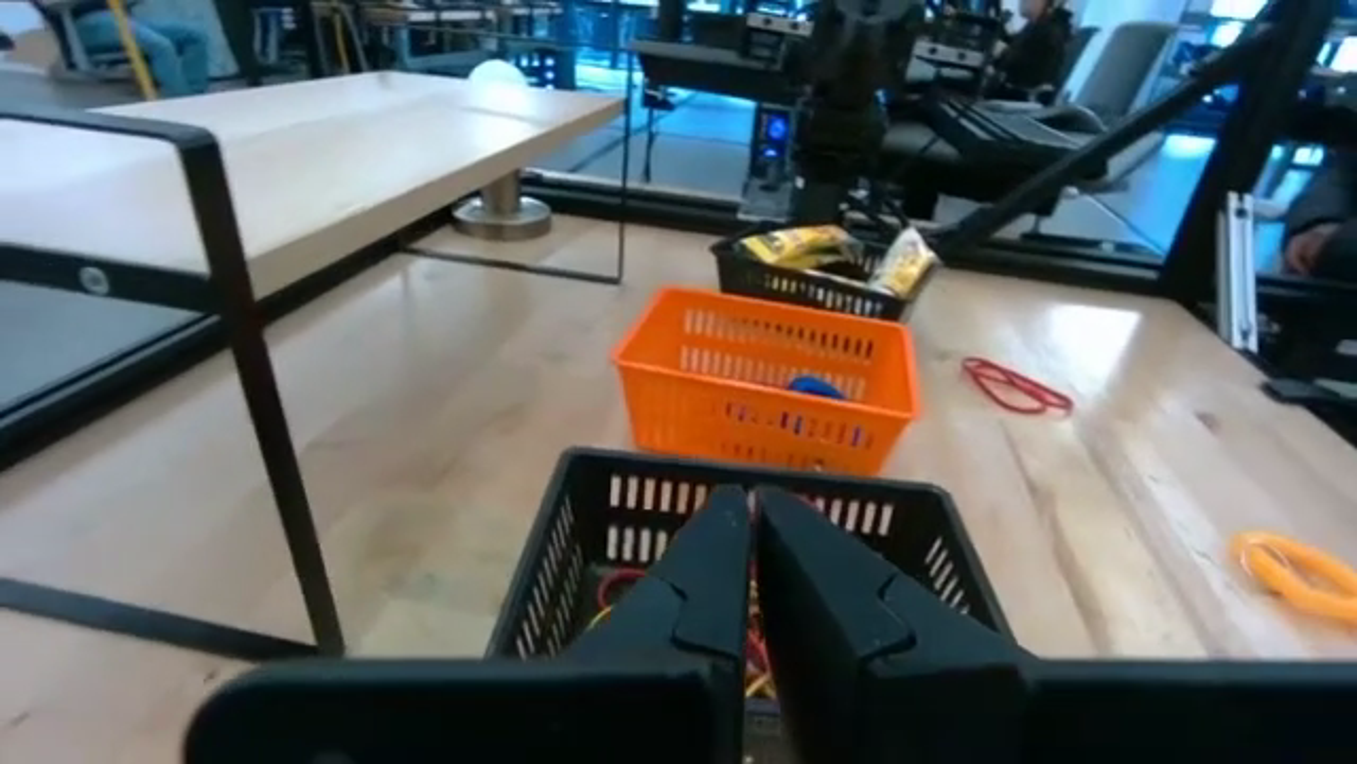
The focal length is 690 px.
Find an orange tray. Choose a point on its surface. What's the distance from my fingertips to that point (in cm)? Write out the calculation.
Where the fingertips would meet: at (747, 509), depth ~ 11.0 cm
Orange tray: at (713, 353), depth ~ 45.0 cm
Ahead = object depth - fingertip depth = 45.0 - 11.0 = 34.0 cm
Right of the fingertips ~ 0.9 cm
Down from the fingertips ~ -4.2 cm
Straight-line distance = sqrt(ahead**2 + right**2 + down**2) = sqrt(34.0**2 + 0.9**2 + (-4.2)**2) = 34.3 cm
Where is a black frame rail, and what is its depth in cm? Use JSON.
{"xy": [208, 293], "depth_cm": 17.6}
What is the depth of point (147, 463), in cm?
34.2
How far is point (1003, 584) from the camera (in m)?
0.32
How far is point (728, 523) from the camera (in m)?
0.09
